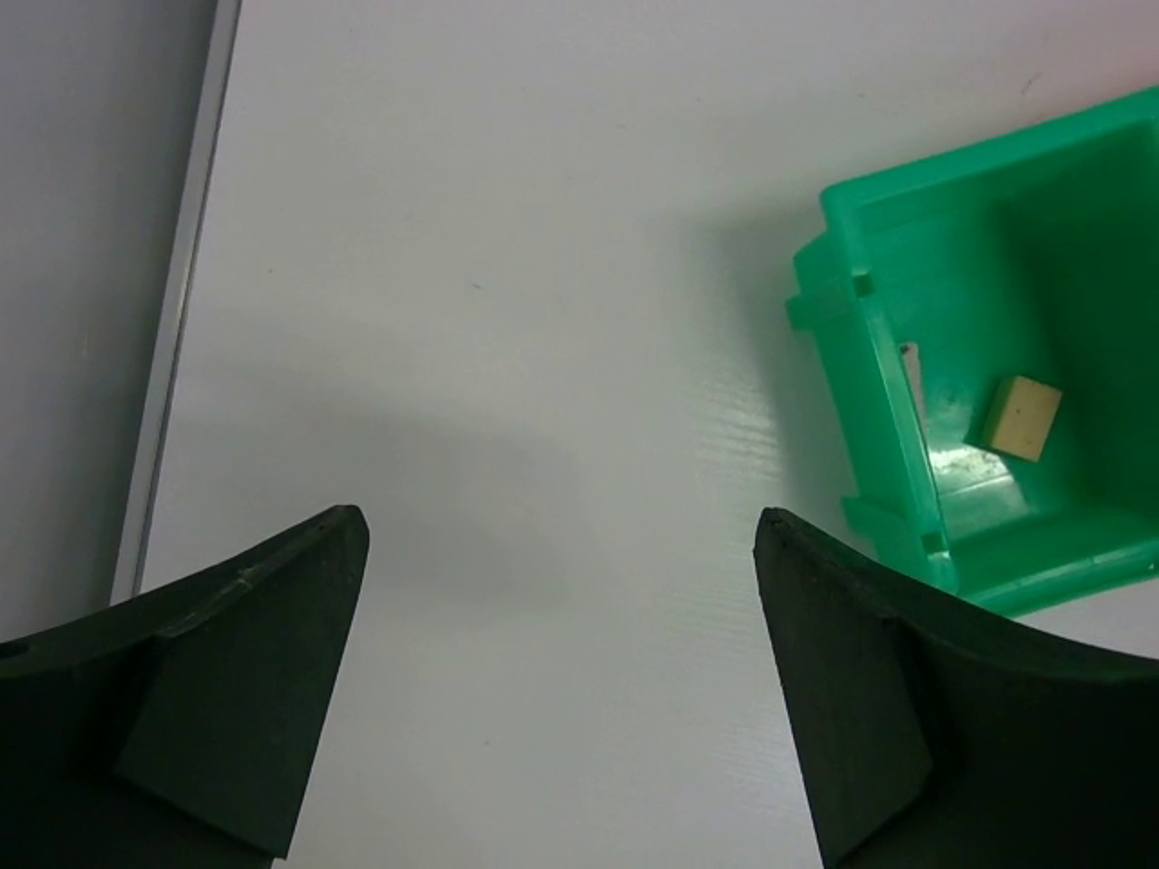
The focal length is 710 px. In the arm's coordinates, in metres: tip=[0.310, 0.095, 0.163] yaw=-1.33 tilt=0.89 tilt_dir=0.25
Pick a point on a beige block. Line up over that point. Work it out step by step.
Beige block: at (1024, 408)
Where the gripper would land: (579, 484)
Gap right in the picture ≈ 0.183 m
Gap up in the picture ≈ 0.030 m
Picture right, in the arm's axes = (cos(yaw), sin(yaw)) = (cos(-1.33), sin(-1.33)) = (0.238, -0.971)
Picture up, in the arm's axes = (-sin(yaw), cos(yaw)) = (0.971, 0.238)
Move = gap right × picture right + gap up × picture up = 0.183 × (0.238, -0.971) + 0.030 × (0.971, 0.238) = (0.073, -0.171) m
New position = tip + move = (0.310, 0.095) + (0.073, -0.171) = (0.383, -0.076) m
Length of the move = √(0.073² + (-0.171)²) = 0.186 m
Already lined up (within 0.02 m)? 0.186 ≥ 0.02, so no
